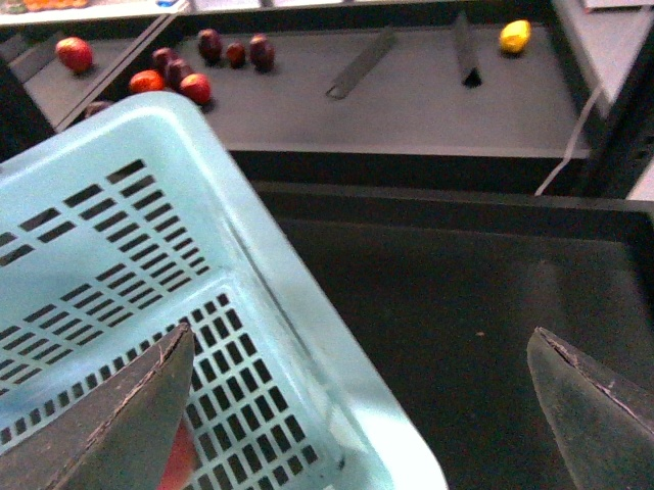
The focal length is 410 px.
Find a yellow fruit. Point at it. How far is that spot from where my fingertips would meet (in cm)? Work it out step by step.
Where the fingertips would meet: at (359, 341), depth ≈ 10.0 cm
Yellow fruit: at (516, 35), depth ≈ 102.2 cm
Ahead = object depth - fingertip depth = 102.2 - 10.0 = 92.2 cm
Right of the fingertips ≈ 47.2 cm
Down from the fingertips ≈ -56.8 cm
Straight-line distance = √(ahead² + right² + down²) = √(92.2² + 47.2² + (-56.8)²) = 118.1 cm
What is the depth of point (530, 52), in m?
1.044
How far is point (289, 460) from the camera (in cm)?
33.2
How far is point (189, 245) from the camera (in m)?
0.333
